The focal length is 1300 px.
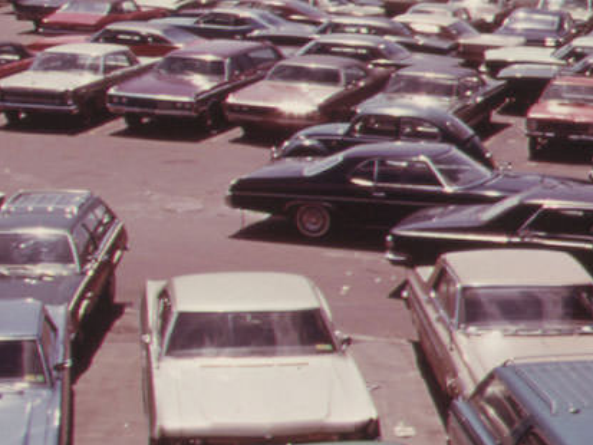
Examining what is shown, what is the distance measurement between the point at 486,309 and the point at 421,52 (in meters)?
17.0

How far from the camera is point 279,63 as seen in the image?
23.9 m

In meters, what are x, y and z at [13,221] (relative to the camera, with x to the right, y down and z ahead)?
(-2.90, -0.01, 13.31)

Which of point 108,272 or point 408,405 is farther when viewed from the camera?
point 108,272

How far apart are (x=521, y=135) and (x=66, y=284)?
13.3m

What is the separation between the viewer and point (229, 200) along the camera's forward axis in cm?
1711

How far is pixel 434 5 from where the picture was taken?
33693mm

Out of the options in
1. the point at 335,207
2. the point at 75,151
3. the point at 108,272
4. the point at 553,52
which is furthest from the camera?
the point at 553,52

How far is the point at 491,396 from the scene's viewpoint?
930 centimetres

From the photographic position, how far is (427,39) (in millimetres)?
28665

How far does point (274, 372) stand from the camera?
1011cm

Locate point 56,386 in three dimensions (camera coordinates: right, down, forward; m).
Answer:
(-1.83, 1.26, 9.91)

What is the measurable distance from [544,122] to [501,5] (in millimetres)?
14202

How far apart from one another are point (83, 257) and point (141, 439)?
9.36ft

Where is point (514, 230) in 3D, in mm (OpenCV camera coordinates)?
(2364, 86, 14204)

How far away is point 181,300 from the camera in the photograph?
10695 millimetres

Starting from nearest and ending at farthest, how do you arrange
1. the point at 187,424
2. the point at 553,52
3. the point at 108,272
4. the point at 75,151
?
the point at 187,424 < the point at 108,272 < the point at 75,151 < the point at 553,52

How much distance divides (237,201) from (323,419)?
7.79m

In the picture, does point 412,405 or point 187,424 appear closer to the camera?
point 187,424

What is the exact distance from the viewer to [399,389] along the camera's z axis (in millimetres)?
12097

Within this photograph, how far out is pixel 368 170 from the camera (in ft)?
54.5

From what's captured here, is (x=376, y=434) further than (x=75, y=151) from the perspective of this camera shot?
No

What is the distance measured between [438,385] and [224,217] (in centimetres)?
661
